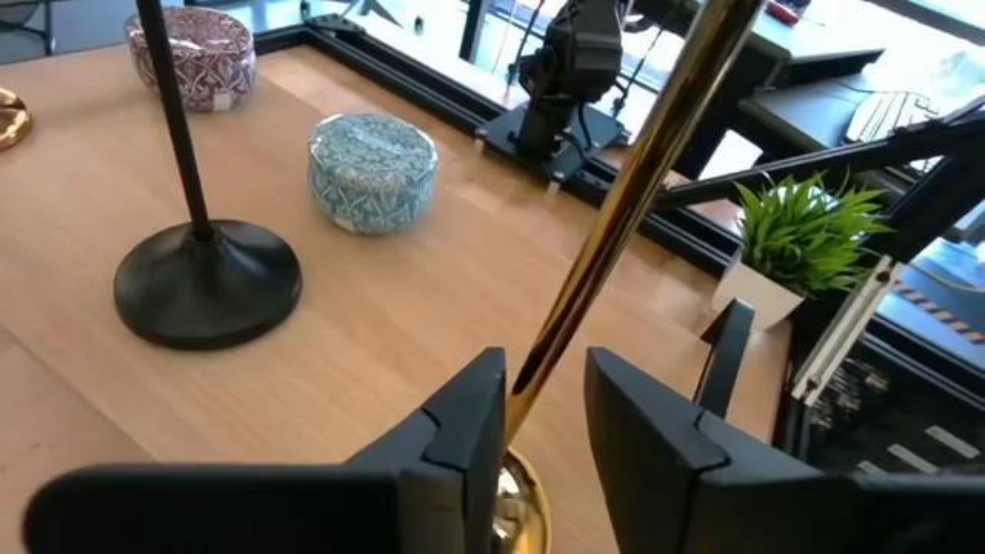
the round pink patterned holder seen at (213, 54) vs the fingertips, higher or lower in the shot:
higher
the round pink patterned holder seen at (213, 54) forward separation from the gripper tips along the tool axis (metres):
0.194
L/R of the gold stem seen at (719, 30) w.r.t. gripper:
right
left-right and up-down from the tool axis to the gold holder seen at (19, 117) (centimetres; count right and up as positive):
(-24.6, 4.8)
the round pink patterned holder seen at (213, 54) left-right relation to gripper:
left
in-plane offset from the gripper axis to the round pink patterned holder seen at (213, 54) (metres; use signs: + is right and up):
(-0.164, 0.080)
